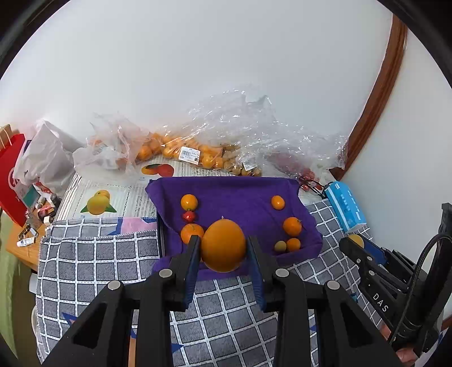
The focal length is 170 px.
**Is the orange at pixel x=223, y=244 narrow enough for fingers limited to a 3 inches opening? (yes/no)**
yes

**to bring the orange at pixel x=223, y=244 to the purple cloth at pixel x=242, y=200, closer to camera or farther from camera?**
farther

